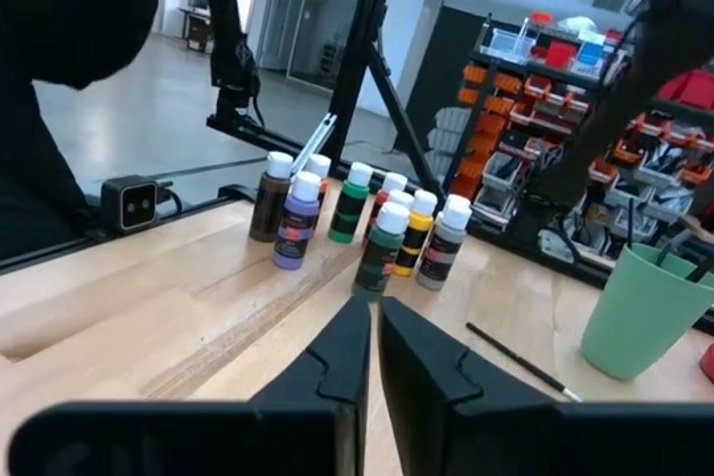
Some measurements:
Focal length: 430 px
Query: One person says the small purple paint bottle at <299, 216> is left of the green cup in the camera view; another says right. Which word did the mistaken person use: right or left?
Result: right
Query: A box must be placed so both the small purple paint bottle at <299, 216> and the green cup are to its left in the image. Which one should it sit just beside, the small purple paint bottle at <299, 216> or the green cup?
Result: the green cup
